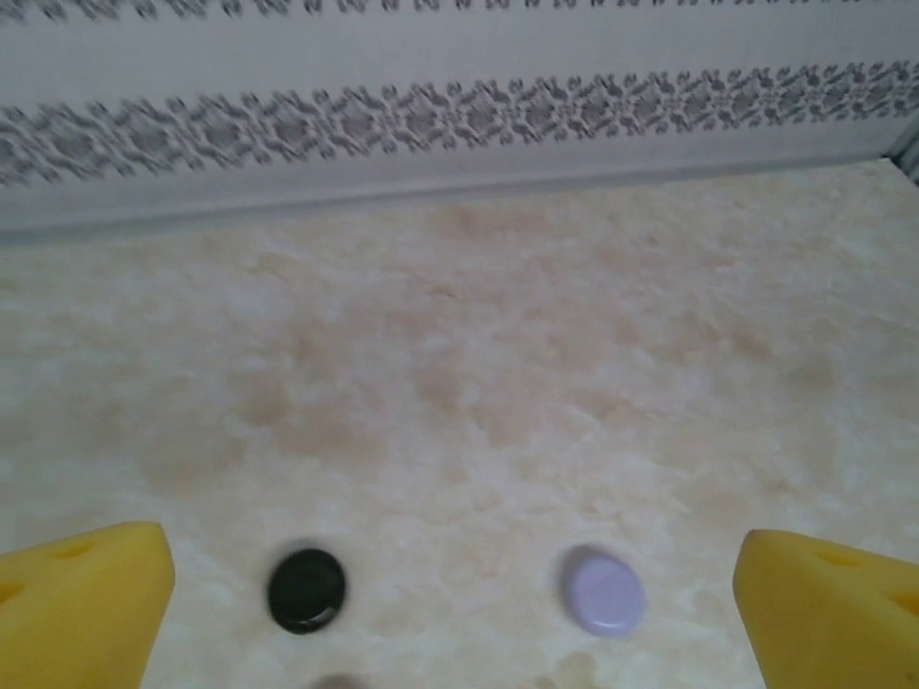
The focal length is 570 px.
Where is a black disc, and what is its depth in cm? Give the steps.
Location: (306, 590)
Edges: (306, 547), (306, 633)
Size in pixels = 633 − 547 = 86 px
Physical size ≈ 4.9 cm
Depth = focal length × physical size / size in pixels = 570 × 4.9 / 86 = 32.5 cm
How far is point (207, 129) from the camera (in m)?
0.489
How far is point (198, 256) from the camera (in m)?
0.504
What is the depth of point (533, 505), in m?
0.399
